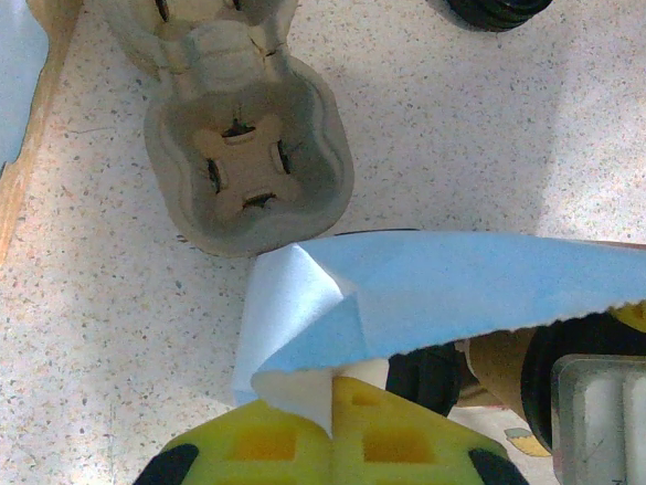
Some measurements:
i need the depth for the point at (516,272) Around 0.064 m
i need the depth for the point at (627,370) Around 0.106 m
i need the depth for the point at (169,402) Around 0.290 m
